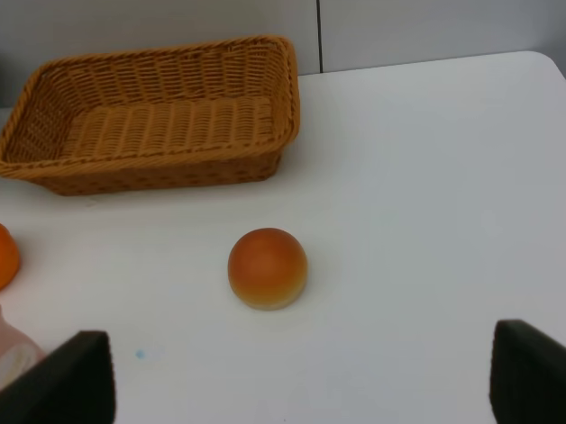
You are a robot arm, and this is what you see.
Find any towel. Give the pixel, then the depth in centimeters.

I'd need a view that shows the towel, and this one doesn't.

